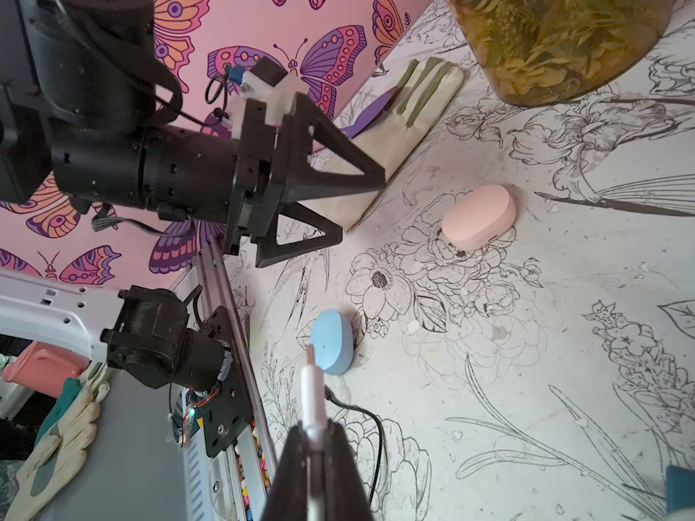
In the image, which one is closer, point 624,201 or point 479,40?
point 624,201

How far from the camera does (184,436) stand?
0.43 metres

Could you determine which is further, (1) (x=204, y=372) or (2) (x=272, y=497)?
(1) (x=204, y=372)

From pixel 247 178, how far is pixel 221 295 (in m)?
0.41

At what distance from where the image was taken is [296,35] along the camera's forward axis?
60.4 cm

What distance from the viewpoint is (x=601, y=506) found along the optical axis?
205 mm

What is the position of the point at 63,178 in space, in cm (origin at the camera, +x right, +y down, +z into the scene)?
(-16.2, -4.4, 18.2)

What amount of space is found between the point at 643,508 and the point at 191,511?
0.39m

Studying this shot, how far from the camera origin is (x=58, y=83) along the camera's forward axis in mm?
148

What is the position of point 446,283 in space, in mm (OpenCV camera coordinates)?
(86, 18, 324)

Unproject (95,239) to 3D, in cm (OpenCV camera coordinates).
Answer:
(-47.1, -3.7, 60.7)

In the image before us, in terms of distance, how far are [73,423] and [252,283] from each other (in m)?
0.46

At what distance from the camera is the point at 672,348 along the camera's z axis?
0.22 metres

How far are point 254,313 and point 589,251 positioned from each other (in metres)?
0.38

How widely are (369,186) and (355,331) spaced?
0.567 ft

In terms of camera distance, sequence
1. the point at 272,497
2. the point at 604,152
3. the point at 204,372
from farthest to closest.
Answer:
the point at 204,372, the point at 604,152, the point at 272,497

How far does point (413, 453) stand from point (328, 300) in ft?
0.58

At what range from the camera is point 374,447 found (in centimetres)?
29.2

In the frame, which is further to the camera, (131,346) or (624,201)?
(131,346)

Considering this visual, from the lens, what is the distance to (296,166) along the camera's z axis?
0.20 metres

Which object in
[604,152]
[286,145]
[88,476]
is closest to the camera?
[286,145]

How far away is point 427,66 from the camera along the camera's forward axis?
0.48 meters

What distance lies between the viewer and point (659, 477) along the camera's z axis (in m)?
0.20
